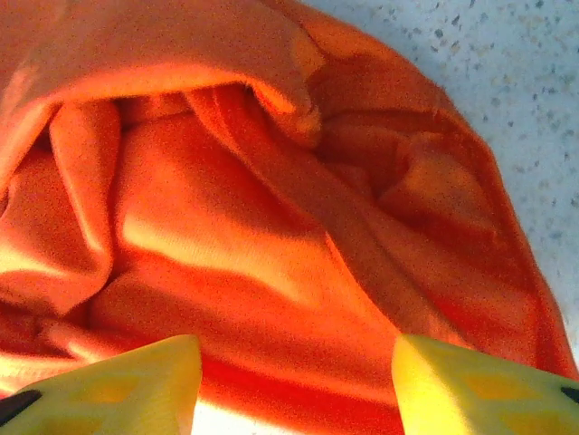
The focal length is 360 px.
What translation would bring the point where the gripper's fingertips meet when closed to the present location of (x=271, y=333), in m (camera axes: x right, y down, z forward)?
(-0.008, 0.005, 0.031)

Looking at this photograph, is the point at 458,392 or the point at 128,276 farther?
the point at 128,276

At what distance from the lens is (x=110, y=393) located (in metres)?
0.072

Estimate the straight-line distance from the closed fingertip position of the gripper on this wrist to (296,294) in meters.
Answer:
0.023

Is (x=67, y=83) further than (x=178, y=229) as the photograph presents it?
No

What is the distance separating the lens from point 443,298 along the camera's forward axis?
0.378ft

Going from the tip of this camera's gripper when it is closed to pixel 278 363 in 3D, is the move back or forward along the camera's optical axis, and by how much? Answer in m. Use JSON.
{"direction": "forward", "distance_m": 0.031}

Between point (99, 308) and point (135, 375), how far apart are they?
89 millimetres

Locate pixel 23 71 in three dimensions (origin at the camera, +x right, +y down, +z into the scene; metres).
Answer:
(-0.092, -0.052, 0.121)

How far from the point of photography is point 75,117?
0.356 feet

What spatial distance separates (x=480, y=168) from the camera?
124mm

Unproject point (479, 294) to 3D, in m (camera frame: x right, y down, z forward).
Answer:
(0.063, 0.024, 0.118)

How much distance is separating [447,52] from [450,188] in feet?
0.180

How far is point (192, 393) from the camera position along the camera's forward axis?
8.8 centimetres

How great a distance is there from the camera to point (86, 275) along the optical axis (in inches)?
5.23

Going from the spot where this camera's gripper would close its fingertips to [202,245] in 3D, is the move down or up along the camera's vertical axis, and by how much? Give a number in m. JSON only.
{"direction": "up", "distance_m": 0.027}

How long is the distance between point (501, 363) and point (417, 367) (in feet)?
0.054

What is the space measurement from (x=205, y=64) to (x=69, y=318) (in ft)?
0.385

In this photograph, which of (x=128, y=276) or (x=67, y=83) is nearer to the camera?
(x=67, y=83)

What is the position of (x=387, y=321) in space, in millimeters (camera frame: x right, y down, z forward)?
(30, 31, 109)

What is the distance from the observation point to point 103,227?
12.6 cm

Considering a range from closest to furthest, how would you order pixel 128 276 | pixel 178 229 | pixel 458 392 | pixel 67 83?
pixel 458 392 → pixel 67 83 → pixel 178 229 → pixel 128 276

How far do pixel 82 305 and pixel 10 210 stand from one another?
4.7cm

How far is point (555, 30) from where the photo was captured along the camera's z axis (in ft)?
0.403

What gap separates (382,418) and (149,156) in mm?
121

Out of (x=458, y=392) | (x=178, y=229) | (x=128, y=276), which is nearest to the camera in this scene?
(x=458, y=392)

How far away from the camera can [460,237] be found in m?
0.125
